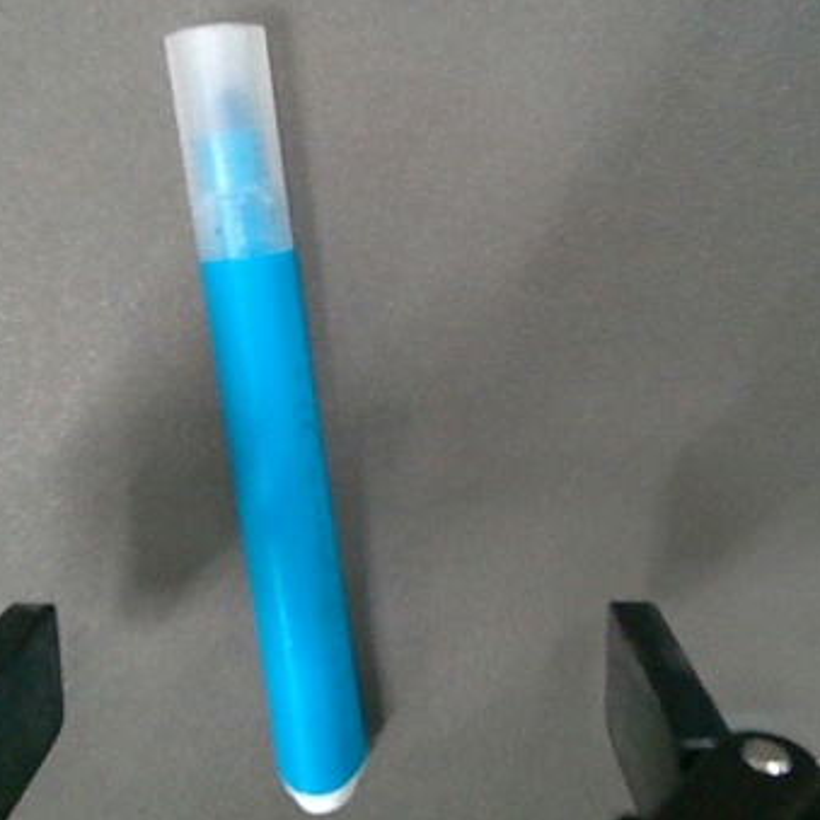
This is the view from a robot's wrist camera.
**Euclidean distance, fingertips → the blue marker near (269,470)? Answer in inches. Reply in plain English.**
Roughly 1.4 inches.

